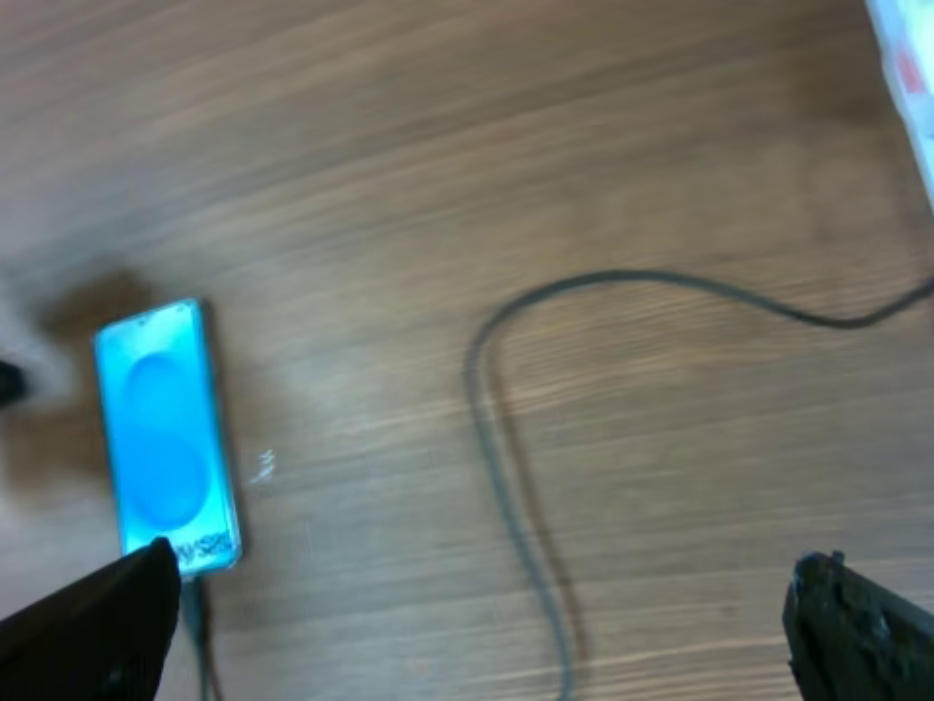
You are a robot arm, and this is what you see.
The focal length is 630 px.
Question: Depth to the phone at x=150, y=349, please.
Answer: 346 millimeters

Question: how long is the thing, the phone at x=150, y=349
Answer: 144 millimeters

